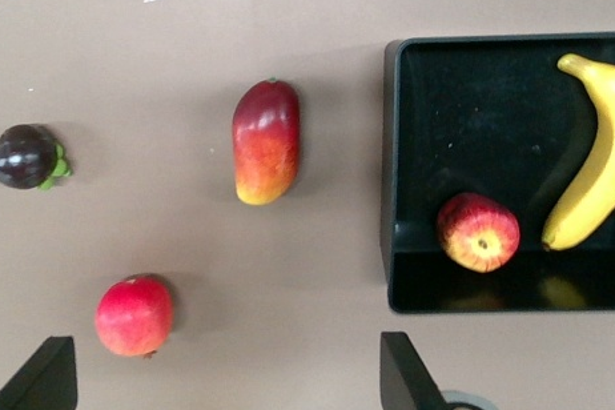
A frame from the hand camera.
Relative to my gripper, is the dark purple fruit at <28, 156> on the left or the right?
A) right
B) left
B) left
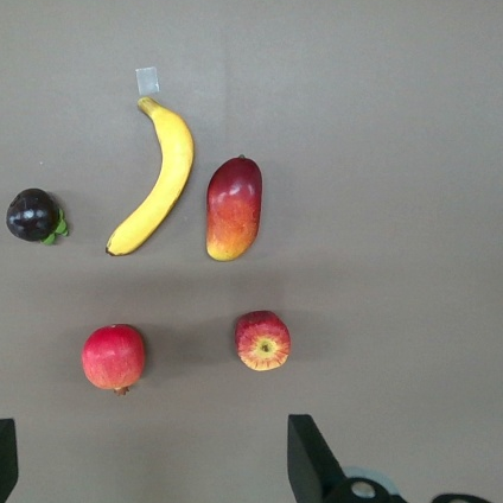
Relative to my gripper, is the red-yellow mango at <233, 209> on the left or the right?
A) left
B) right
B) right
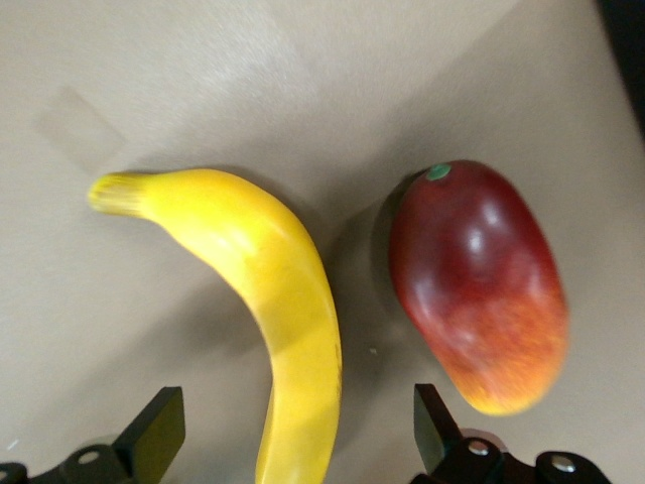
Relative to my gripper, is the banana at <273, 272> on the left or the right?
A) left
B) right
A) left
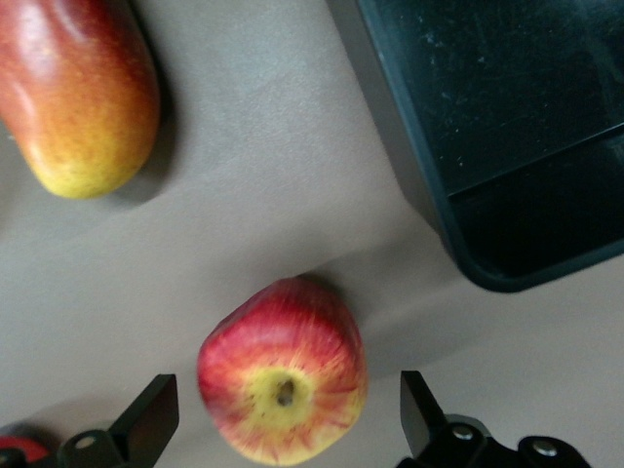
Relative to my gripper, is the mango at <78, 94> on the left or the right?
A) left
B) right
A) left
